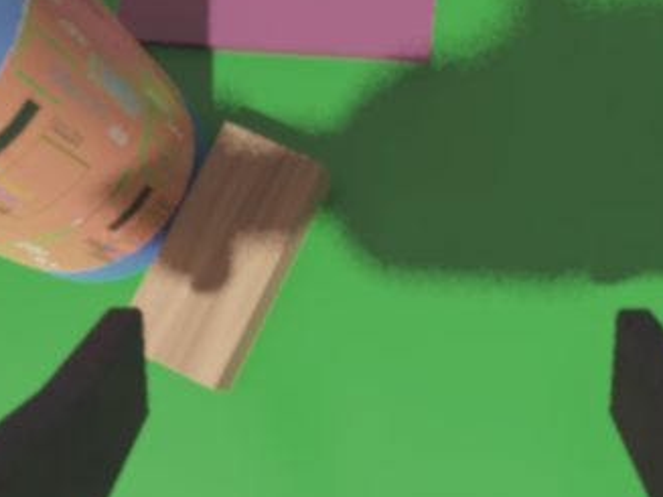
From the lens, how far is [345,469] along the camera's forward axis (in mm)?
229

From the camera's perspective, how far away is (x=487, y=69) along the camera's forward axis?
0.240 m

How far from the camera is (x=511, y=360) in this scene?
0.227m

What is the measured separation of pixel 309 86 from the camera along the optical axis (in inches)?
9.71

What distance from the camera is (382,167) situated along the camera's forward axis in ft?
0.788

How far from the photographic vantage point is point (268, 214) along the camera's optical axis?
0.228 meters

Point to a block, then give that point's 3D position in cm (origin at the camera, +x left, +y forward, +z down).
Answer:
(228, 256), at (2.3, 22.8, 0.2)

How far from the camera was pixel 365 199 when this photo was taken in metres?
0.239

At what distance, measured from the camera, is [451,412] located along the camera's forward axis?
227 millimetres
